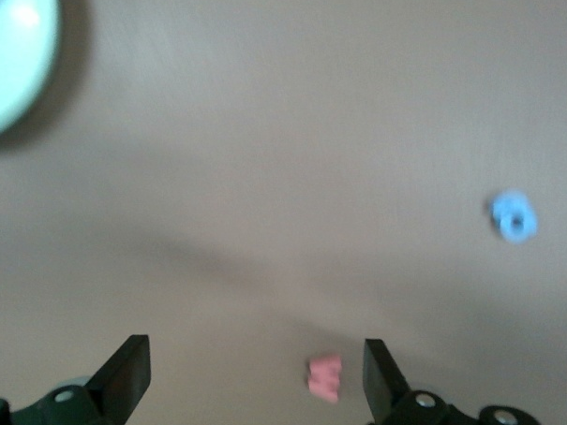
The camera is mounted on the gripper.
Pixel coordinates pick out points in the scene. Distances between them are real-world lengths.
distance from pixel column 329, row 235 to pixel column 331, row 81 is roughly 114 millimeters
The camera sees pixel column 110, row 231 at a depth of 289 millimeters.
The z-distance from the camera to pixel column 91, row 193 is 286 millimeters.
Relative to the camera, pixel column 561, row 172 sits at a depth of 265 millimeters.
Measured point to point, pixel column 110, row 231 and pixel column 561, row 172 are 346 millimeters apart.
